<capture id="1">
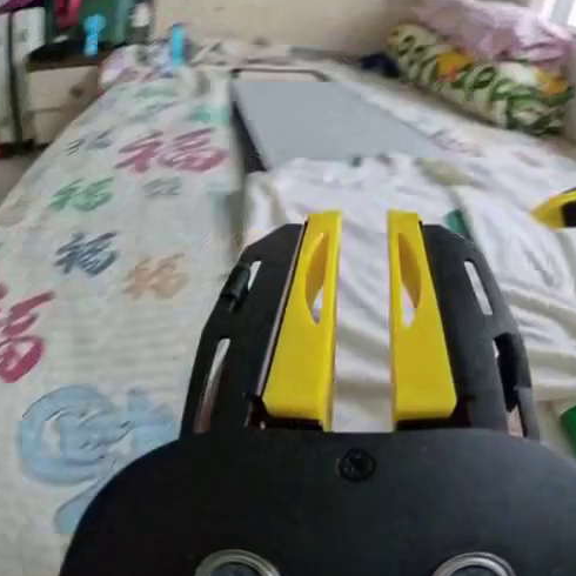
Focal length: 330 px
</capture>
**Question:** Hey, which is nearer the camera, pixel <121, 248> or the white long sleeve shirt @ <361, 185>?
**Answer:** That would be pixel <121, 248>.

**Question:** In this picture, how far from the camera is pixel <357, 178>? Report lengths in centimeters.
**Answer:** Close to 66.9cm.

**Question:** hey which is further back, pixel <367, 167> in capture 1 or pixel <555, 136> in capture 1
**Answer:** It's pixel <555, 136> in capture 1.

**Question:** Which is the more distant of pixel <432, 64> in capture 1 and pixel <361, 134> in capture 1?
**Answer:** Pixel <432, 64> in capture 1.

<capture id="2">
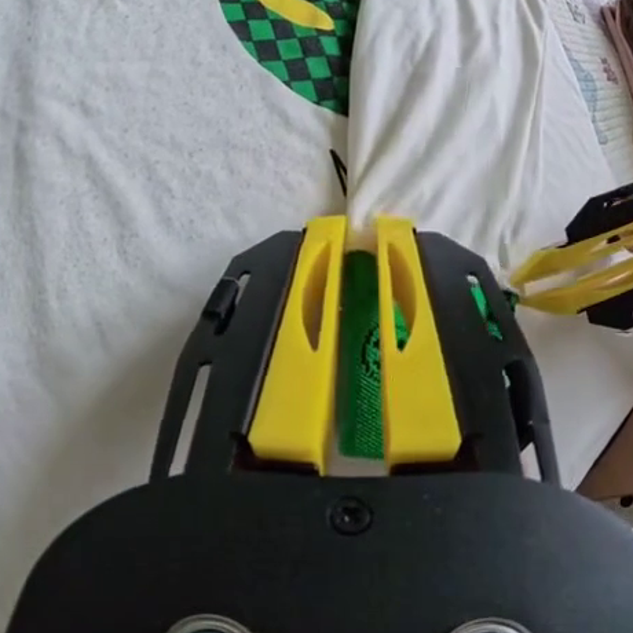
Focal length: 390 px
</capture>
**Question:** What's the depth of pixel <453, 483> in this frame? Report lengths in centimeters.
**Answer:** 5.7cm, roughly.

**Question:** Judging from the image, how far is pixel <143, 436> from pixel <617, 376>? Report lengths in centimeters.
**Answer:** Roughly 47.2cm.

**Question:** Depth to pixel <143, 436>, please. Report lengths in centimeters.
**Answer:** 19.4cm.

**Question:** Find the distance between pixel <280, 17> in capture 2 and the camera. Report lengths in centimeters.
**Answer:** That's 22.0cm.

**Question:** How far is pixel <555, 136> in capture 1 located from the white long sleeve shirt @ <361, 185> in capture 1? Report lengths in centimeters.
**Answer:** Around 179.2cm.

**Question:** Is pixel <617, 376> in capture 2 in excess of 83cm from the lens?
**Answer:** No.

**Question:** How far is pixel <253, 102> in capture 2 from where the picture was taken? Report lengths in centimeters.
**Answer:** I'd say 21.5cm.

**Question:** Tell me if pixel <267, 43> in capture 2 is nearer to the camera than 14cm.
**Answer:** No.

